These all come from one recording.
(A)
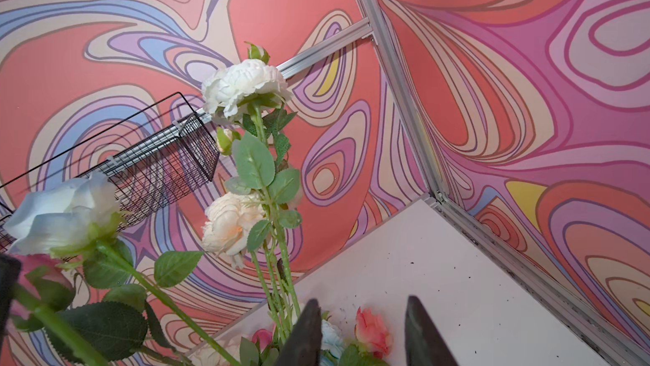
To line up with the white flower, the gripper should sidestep left.
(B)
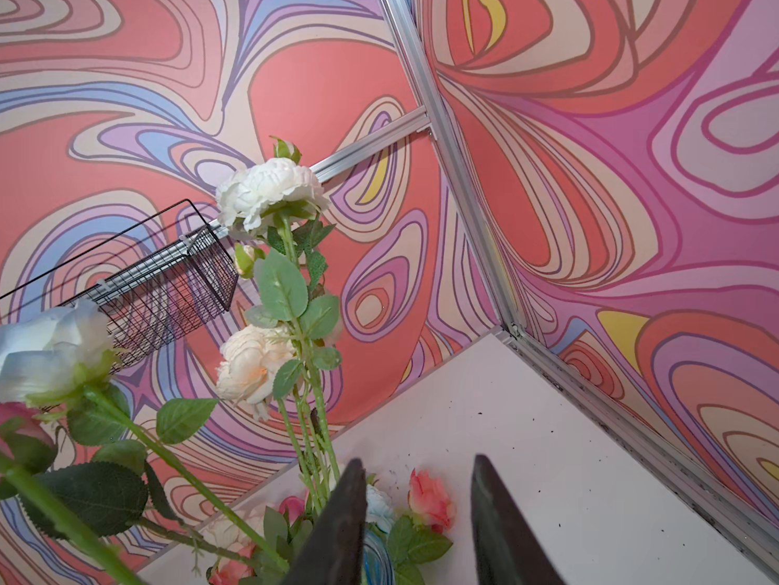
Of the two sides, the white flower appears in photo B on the left.
